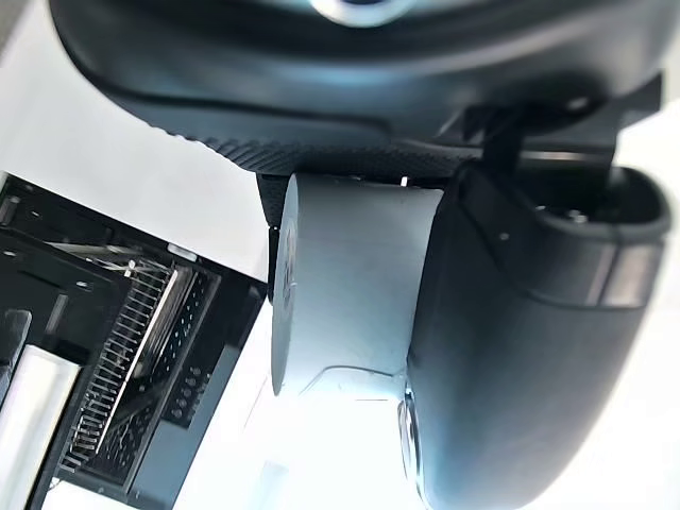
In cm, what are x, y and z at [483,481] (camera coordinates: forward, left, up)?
(6.1, -2.5, -4.1)

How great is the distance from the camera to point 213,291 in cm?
69.0

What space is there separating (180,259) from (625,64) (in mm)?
768

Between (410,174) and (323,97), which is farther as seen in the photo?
(410,174)

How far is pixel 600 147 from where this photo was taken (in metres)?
0.045

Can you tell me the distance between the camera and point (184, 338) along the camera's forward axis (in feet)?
2.283

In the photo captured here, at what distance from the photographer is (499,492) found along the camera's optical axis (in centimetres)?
6.2

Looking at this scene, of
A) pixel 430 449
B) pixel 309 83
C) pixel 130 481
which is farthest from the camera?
pixel 130 481

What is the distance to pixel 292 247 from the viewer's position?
0.262ft

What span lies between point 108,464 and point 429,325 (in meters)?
0.923

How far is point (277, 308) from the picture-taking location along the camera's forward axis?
0.327ft

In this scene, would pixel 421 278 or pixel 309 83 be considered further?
pixel 421 278

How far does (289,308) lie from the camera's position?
81 mm

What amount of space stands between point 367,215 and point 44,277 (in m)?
0.475

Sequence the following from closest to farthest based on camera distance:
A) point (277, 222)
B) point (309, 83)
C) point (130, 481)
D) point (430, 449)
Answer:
point (309, 83), point (430, 449), point (277, 222), point (130, 481)

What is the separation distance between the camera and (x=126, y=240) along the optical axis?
67.3cm

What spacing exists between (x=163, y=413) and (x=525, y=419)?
82.6cm

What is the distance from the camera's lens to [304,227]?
77 millimetres

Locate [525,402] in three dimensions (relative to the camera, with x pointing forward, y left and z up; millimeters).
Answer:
(50, -27, -21)

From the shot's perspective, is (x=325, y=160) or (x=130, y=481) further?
(x=130, y=481)

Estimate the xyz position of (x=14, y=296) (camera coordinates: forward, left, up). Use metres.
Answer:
(0.368, 0.409, -0.029)

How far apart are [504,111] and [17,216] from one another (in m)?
0.955

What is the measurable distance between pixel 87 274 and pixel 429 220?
0.452 meters
